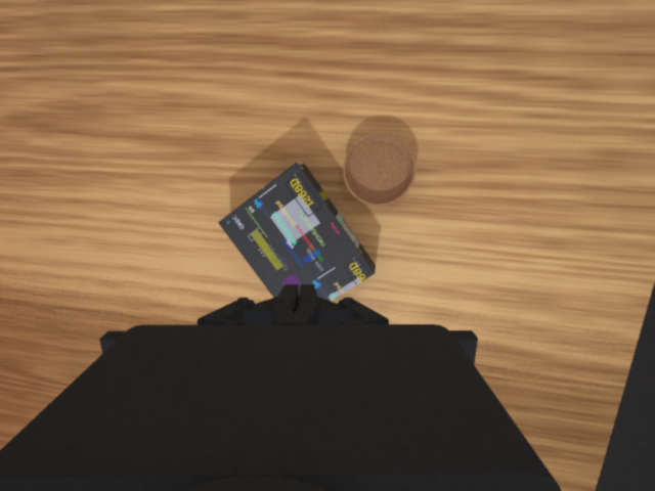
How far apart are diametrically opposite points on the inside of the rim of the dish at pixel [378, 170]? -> 5.7 cm
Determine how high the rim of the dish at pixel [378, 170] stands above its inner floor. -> 0.8 cm
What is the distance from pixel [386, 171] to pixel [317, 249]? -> 9.0 cm
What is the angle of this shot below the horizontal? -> 74°
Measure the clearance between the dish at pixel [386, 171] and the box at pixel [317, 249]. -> 2.0 cm
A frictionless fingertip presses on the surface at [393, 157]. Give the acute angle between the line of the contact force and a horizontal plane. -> 90°
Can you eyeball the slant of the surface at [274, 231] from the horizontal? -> 0°
